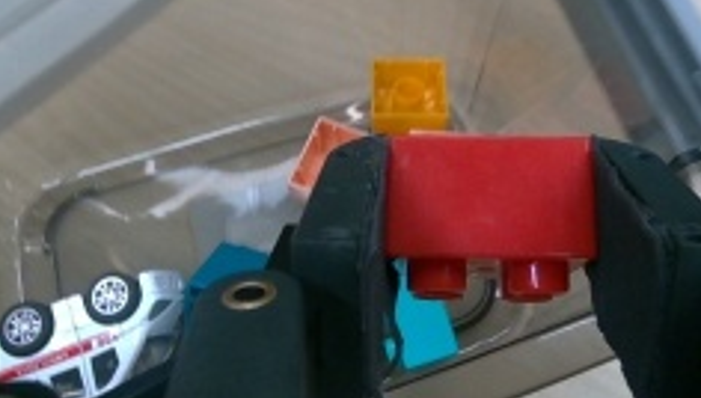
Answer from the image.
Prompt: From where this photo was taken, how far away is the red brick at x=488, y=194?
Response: 0.094 metres.

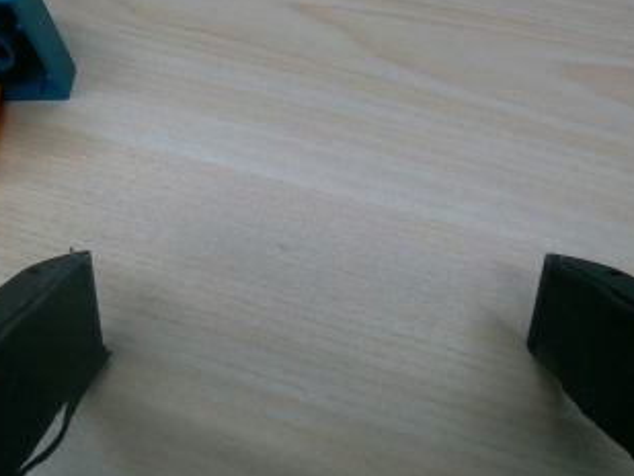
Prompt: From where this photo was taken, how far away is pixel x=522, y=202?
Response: 0.118 metres.

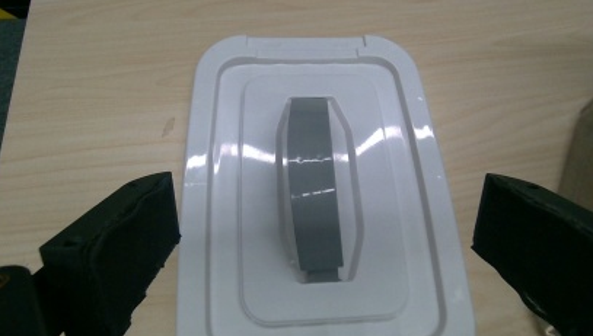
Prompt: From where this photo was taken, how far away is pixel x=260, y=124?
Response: 0.222 metres.

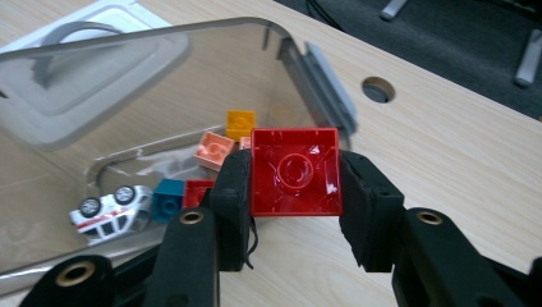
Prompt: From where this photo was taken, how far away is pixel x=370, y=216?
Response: 0.073 metres.

